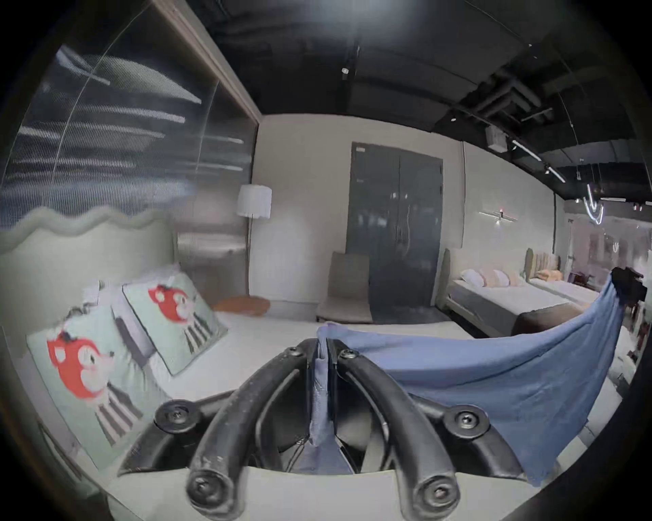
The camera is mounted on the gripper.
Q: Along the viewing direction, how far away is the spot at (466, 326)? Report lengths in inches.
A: Close to 79.6 inches.
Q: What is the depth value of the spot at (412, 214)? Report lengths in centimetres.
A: Approximately 254.8 centimetres.
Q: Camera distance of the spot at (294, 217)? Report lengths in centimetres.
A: The depth is 251.6 centimetres.
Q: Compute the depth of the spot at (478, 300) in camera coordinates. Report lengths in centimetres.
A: About 180.3 centimetres from the camera.
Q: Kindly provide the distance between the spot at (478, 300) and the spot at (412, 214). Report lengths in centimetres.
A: 147.1 centimetres
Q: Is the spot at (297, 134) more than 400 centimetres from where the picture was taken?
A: No
